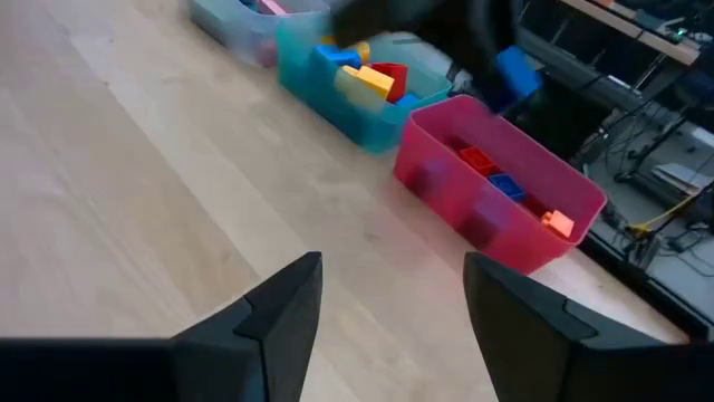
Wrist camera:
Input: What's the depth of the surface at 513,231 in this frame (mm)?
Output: Approximately 307 mm
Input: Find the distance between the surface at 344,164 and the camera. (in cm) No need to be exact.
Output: Approximately 37 cm
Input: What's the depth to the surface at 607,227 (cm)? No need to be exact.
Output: Approximately 199 cm
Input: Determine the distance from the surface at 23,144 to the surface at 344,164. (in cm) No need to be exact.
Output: Approximately 26 cm
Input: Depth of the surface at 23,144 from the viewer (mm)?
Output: Approximately 268 mm
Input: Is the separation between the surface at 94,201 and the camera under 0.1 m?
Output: No
